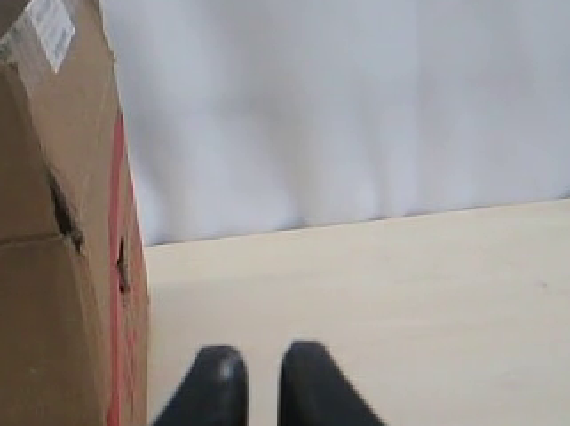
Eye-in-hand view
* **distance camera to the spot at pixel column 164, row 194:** 69.3 centimeters.
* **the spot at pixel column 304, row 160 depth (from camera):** 68.7 centimeters.
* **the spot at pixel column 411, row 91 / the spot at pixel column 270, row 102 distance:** 10.6 centimeters.
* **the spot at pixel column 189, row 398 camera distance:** 9.7 centimeters.
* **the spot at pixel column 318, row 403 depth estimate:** 9.8 centimeters.
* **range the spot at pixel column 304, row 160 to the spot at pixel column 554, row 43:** 20.3 centimeters.
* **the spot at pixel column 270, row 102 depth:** 66.7 centimeters.
